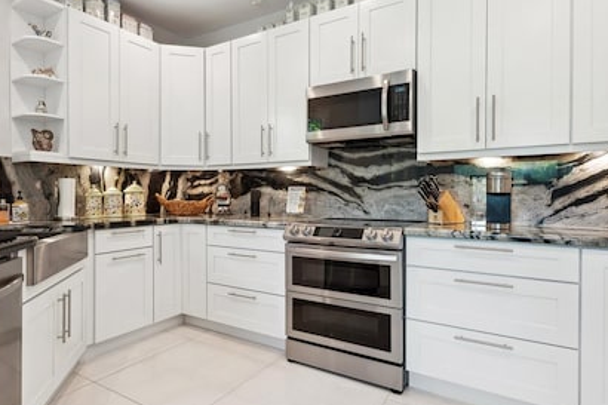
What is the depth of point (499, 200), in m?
2.297
